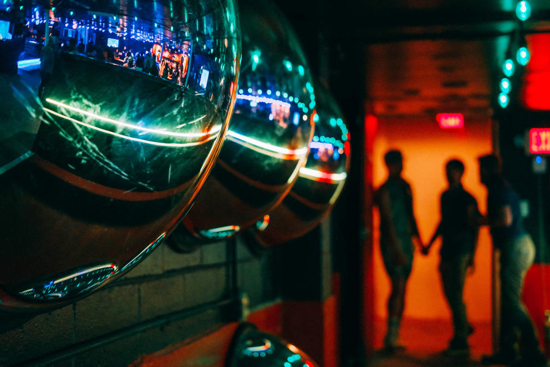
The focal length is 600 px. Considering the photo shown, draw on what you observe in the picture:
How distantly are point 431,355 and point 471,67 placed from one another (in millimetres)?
2865

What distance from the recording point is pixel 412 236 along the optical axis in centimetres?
530

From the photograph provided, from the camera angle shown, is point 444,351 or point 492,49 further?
point 444,351

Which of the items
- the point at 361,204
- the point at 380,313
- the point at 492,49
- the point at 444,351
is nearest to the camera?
the point at 492,49

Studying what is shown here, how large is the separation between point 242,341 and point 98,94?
2.43 ft

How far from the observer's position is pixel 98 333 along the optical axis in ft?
3.90

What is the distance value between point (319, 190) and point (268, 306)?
1.58m

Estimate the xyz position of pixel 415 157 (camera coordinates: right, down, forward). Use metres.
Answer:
(1.76, -0.33, 7.55)

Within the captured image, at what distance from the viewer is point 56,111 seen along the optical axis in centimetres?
32

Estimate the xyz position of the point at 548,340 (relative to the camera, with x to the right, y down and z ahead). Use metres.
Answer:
(2.02, 1.16, 4.48)

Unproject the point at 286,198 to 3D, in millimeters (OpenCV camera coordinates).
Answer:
(21, 26, 1066)

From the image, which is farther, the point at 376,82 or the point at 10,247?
the point at 376,82

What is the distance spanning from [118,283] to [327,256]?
6.37 feet

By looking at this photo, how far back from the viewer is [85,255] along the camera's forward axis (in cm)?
38

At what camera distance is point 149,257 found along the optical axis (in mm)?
1396

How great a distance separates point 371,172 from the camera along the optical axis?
675 centimetres

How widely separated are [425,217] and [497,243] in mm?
2967

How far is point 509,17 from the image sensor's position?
2254 mm

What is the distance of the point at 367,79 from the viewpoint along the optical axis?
3.96 metres

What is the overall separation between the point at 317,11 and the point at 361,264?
6.24 feet

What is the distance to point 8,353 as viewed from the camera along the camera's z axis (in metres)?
0.92

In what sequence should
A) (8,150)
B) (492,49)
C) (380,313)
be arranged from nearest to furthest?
(8,150) → (492,49) → (380,313)

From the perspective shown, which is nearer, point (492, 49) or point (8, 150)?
point (8, 150)
